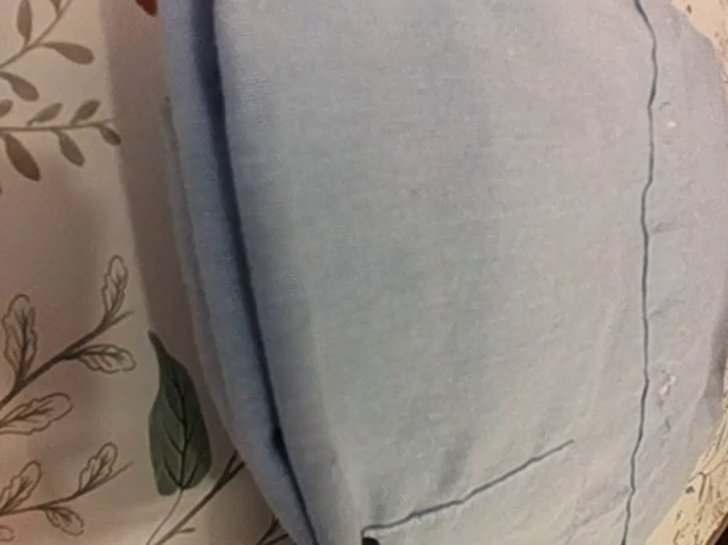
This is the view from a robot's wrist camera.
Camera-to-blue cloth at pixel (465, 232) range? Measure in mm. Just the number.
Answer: 130
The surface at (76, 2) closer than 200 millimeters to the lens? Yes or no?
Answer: Yes
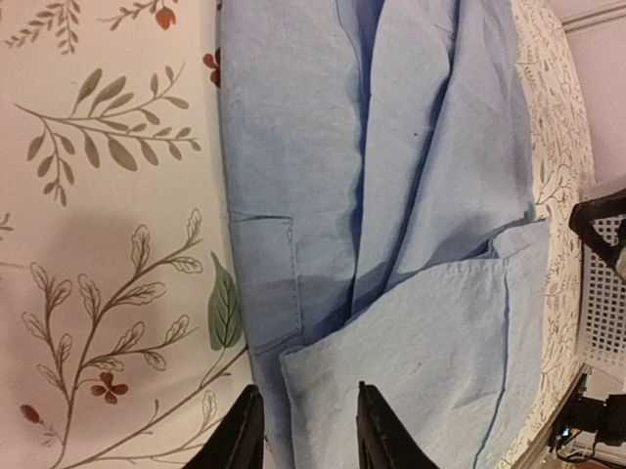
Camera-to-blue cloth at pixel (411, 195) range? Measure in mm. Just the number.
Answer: 151
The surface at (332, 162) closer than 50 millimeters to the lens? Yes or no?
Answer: No
